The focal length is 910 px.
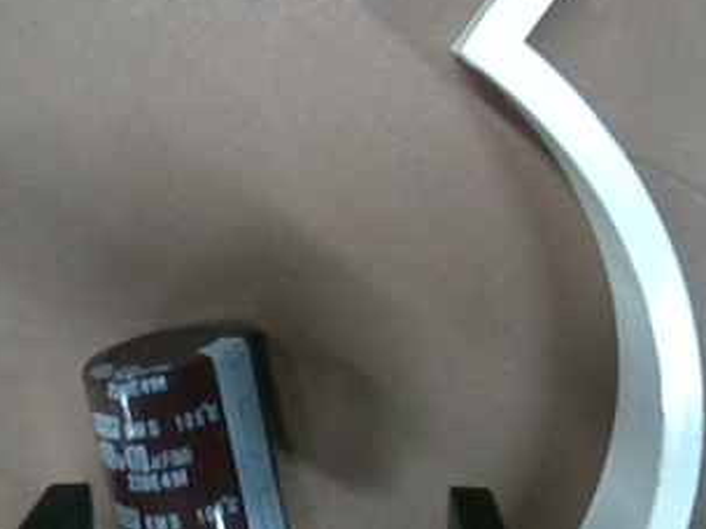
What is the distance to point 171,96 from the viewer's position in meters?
0.163

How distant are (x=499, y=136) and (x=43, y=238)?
0.087m

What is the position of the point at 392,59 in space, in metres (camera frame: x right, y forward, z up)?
(0.007, 0.162, 0.037)

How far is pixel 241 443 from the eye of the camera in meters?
0.154

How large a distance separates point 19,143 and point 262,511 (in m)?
0.080

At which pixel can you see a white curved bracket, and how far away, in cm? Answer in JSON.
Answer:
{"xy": [637, 346], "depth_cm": 16.1}

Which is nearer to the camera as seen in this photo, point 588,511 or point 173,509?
point 173,509

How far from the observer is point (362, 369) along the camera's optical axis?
175 mm

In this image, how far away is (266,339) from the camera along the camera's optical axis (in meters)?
0.173

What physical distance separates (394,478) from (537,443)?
2.8 centimetres

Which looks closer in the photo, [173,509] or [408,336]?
[173,509]

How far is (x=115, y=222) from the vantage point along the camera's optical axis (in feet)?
0.549

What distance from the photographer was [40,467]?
0.177 m

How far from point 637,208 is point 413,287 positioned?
0.044 m

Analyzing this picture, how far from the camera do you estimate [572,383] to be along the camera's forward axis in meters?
0.175

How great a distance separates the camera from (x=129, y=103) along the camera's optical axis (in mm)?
163

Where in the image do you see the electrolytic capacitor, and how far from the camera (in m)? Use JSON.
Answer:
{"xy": [189, 476], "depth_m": 0.150}

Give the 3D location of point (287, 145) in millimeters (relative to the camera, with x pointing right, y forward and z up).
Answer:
(-12, 165, 22)
